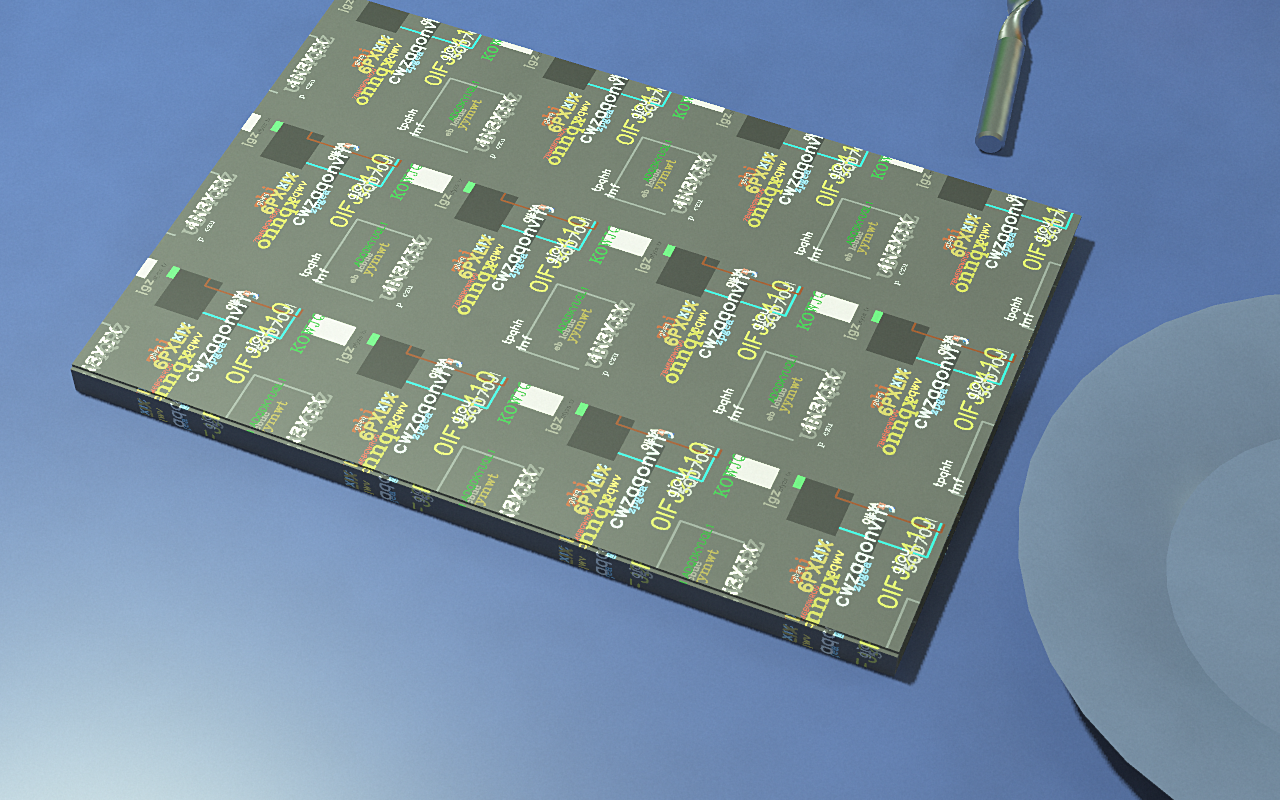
How far is the point at (60, 539) from where the picture was taken, in mm? Roughly is fine. Digits only.
=> 657
Does the book @ (597, 324) lie beyond 310 millimetres of the camera?
=> yes
Distance of the point at (381, 187) from the lens, in mm? Roughly is fine. Digits only.
=> 722
How far from the camera would you say the point at (942, 584) is, in mm? Roughly is fine. Digits only.
=> 652
